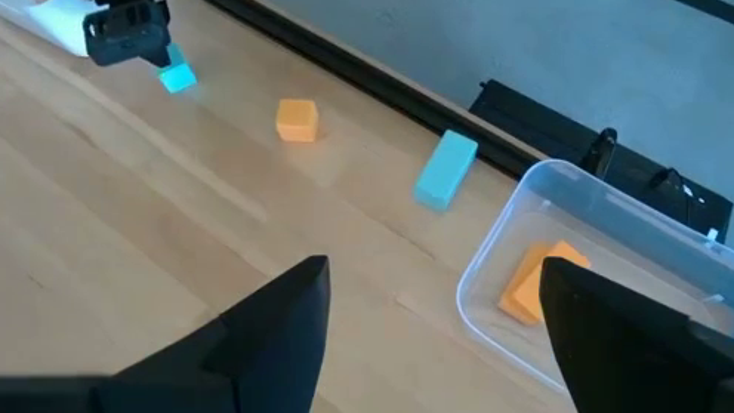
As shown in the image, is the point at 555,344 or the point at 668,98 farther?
the point at 668,98

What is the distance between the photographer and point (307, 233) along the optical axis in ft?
1.410

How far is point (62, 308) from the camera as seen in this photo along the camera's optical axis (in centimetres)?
42.1

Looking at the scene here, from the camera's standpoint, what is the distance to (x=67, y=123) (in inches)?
19.29

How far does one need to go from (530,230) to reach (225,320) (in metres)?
0.378

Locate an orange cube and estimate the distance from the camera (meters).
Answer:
[298, 119], 0.437 meters

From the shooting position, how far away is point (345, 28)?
5.110 feet

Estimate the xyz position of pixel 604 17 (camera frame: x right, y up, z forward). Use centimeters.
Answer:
(77.4, 61.7, 151.1)

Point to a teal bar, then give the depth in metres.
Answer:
[444, 169], 0.408 metres

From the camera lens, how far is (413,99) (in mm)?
461

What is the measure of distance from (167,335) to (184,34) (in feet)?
1.040

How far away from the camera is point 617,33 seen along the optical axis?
4.879 ft

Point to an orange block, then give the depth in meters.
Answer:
(526, 286), 0.366 meters

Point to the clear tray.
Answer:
(637, 284)

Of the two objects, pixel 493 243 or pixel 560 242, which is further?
pixel 493 243

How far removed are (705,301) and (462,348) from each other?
7.98 inches

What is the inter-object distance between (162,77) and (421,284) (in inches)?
12.73

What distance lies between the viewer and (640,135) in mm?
1364

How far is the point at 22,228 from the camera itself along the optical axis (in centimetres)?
45.1

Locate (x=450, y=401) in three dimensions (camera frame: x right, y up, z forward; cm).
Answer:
(6.6, -15.3, 37.2)

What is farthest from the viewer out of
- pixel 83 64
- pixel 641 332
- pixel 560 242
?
pixel 83 64
